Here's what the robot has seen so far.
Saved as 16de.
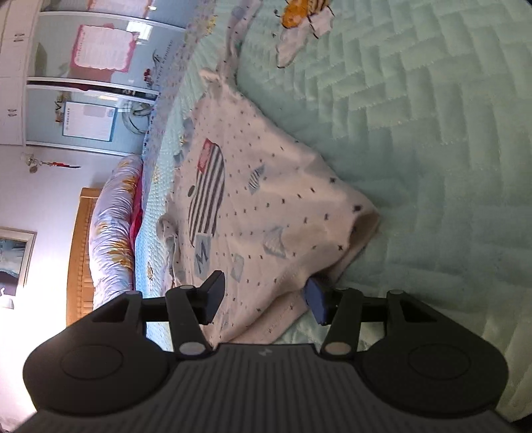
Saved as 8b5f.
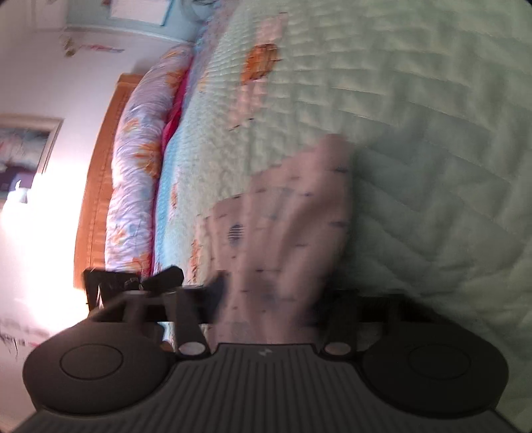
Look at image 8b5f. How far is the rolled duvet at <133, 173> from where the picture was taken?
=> It's 100.3 cm away.
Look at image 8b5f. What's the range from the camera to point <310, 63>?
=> 17.5 cm.
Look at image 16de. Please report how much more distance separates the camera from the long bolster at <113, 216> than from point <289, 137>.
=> Around 103.5 cm deeper.
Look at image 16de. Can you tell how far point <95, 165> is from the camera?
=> It's 205.8 cm away.
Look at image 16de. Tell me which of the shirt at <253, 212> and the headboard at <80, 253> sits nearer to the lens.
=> The shirt, it seems.
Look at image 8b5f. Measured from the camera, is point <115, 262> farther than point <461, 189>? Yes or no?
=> yes
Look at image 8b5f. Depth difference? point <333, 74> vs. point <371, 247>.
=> Point <333, 74> sits 3.6 cm further back.
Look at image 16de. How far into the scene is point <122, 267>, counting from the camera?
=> Approximately 109.8 cm.
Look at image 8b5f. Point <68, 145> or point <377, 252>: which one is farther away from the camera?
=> Point <68, 145>.
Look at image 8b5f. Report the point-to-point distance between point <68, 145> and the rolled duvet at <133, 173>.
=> It comes to 93.5 cm.
